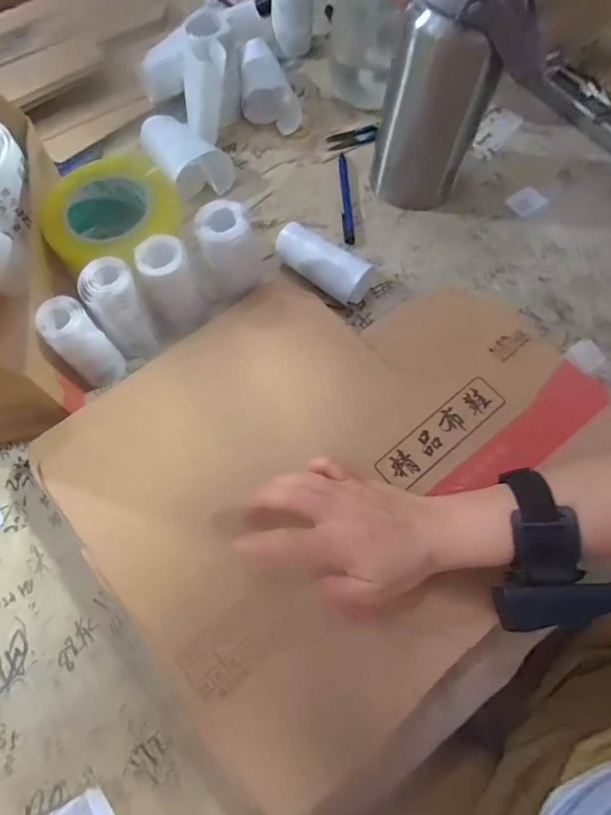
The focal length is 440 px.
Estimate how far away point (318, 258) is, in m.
0.43
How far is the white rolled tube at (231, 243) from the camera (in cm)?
41.1
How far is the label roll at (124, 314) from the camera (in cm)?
40.2
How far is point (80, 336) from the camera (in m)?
0.38
